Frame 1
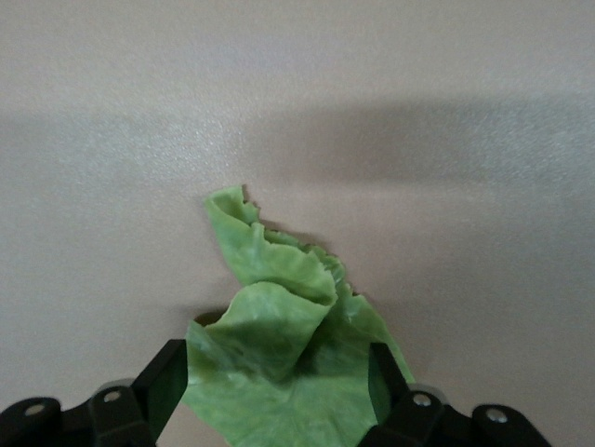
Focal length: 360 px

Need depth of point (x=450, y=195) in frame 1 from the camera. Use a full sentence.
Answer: Relative to the camera, point (x=450, y=195) in frame 1 sits at a depth of 5.8 in.
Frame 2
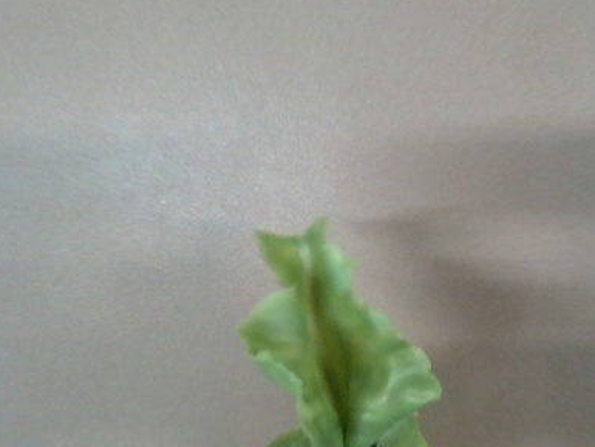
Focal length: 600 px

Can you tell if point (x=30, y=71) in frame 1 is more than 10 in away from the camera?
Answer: No.
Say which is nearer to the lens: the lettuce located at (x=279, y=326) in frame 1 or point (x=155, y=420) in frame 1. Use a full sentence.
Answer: Of point (x=155, y=420) in frame 1 and the lettuce located at (x=279, y=326) in frame 1, the one nearer the lens is point (x=155, y=420) in frame 1.
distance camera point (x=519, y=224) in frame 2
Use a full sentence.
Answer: The z-distance from the camera to point (x=519, y=224) in frame 2 is 8.0 in.
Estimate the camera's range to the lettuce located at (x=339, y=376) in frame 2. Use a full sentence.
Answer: The range from the camera to the lettuce located at (x=339, y=376) in frame 2 is 5.4 in.
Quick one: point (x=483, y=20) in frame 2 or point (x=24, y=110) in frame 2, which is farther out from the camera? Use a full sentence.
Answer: Looking at point (x=24, y=110) in frame 2 and point (x=483, y=20) in frame 2, the one further back is point (x=24, y=110) in frame 2.
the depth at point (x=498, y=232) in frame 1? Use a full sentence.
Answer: Judging by eye, point (x=498, y=232) in frame 1 is 5.9 in from the camera.
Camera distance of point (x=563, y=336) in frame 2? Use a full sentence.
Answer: The scene depth at point (x=563, y=336) in frame 2 is 7.9 in.
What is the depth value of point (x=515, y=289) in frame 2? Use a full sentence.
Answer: Judging by eye, point (x=515, y=289) in frame 2 is 8.0 in from the camera.
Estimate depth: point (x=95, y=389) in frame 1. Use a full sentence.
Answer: Point (x=95, y=389) in frame 1 lies at roughly 7.2 in from the camera.
